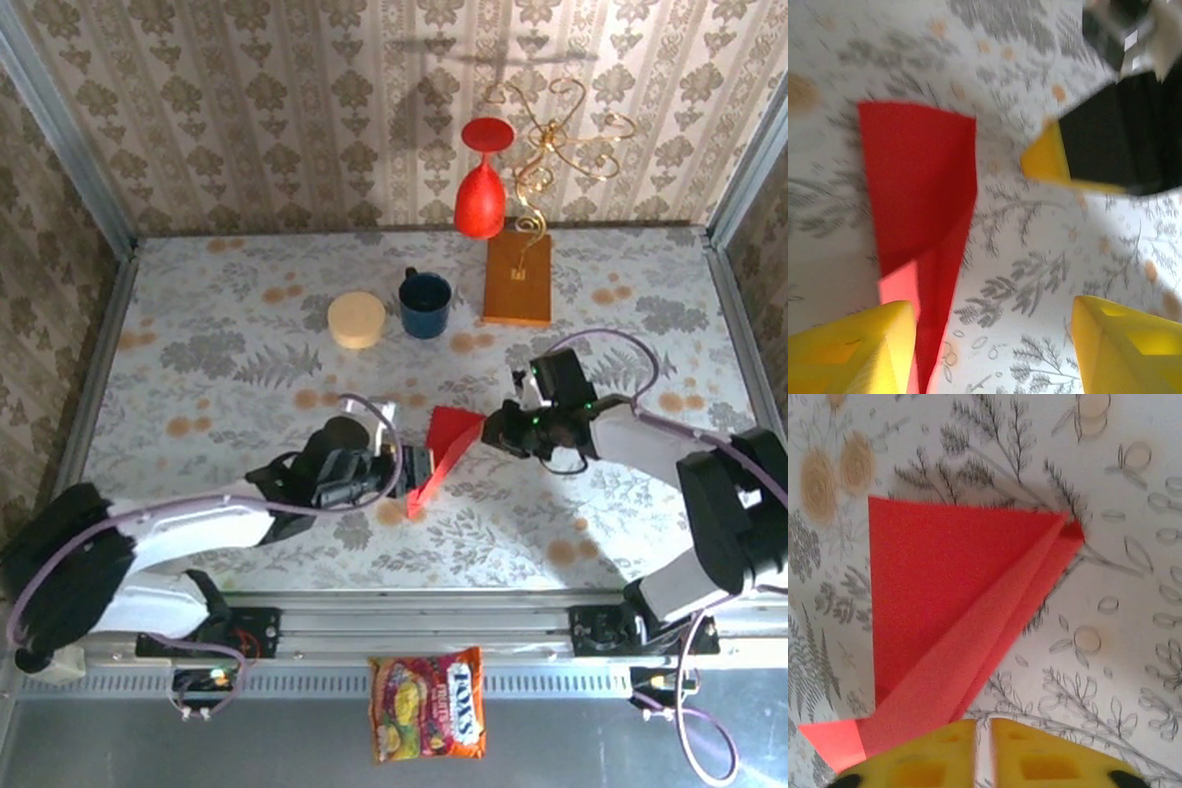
In the gripper's frame of reference, is the paper at pixel (951, 614) up or down from the jaws' axis, and how much? Approximately 0.3 in up.
Left or right of the gripper: the paper at pixel (951, 614)? Left!
How far in front of the end effector tip, along its axis, is the paper at pixel (951, 614)? Estimated 2.2 in.
